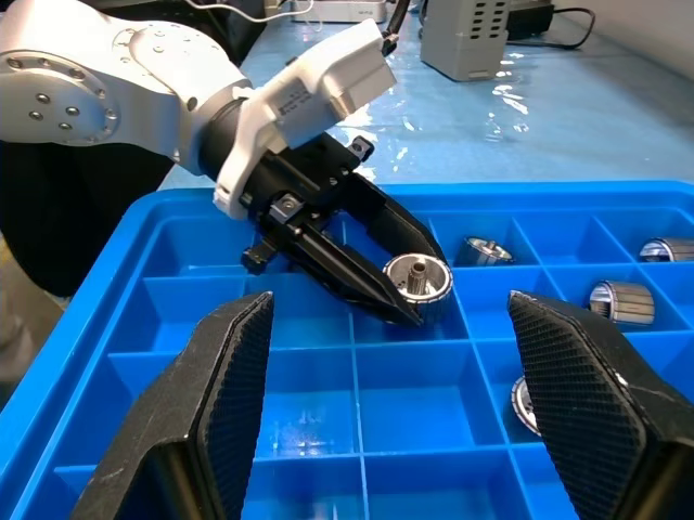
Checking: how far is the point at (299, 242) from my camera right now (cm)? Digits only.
20
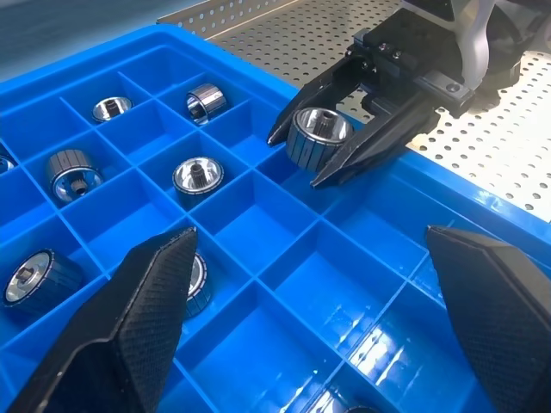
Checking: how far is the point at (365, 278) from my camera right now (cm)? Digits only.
19
